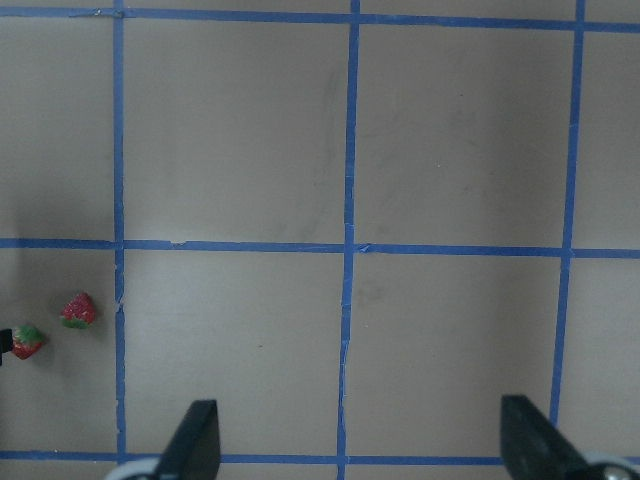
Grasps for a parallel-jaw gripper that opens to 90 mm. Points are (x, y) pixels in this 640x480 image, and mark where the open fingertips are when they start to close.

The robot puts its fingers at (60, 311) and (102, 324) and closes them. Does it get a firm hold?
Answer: Yes

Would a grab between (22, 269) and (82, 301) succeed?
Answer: No

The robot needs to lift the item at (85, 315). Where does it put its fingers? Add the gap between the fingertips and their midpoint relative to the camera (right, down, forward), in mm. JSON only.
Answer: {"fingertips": [[70, 287], [96, 334]], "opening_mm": 57, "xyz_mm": [-251, 73, 489]}

